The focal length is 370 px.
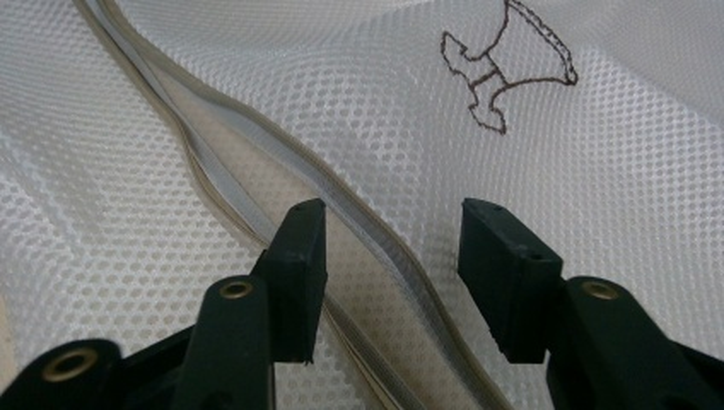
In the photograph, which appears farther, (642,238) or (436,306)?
(642,238)

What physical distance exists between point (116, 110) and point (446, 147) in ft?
0.420

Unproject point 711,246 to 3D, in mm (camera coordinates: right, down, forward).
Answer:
(143, 17, 150)

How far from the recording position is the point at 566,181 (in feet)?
0.512

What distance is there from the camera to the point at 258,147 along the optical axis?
0.143m

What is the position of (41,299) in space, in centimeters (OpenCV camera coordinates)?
(-9.5, 2.8, 11.0)

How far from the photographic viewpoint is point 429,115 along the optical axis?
0.432 feet

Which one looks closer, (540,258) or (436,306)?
(540,258)

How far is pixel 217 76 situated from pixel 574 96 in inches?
6.20

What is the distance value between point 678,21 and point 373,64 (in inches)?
8.02

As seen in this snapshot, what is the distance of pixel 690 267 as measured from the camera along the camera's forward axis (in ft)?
0.480

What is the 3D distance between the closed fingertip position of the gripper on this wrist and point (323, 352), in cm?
4.3

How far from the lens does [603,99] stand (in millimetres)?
174

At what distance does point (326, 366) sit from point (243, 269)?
4.2 centimetres

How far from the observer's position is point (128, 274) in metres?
0.116

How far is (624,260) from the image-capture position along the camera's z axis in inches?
5.71

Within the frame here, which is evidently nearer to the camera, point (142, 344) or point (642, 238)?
point (142, 344)

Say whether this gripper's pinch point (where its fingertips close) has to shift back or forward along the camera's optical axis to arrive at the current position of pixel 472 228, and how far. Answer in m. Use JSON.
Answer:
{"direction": "back", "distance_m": 0.021}

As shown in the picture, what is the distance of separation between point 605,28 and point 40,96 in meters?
0.265

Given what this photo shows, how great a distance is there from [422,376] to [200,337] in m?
0.083

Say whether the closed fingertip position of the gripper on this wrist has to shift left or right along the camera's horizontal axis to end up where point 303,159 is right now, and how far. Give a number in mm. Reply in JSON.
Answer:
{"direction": "left", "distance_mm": 26}

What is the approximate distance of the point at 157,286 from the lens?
4.62 inches

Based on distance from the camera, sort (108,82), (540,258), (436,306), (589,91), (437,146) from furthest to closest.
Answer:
(589,91) > (108,82) > (437,146) > (436,306) > (540,258)

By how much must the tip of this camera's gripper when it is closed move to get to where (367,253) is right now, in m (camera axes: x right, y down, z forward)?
(-0.006, 0.009, 0.020)

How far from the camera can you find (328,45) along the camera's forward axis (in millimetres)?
139

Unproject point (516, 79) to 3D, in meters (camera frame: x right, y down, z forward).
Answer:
(0.068, -0.055, 0.162)

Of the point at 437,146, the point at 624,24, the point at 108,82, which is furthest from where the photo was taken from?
the point at 624,24
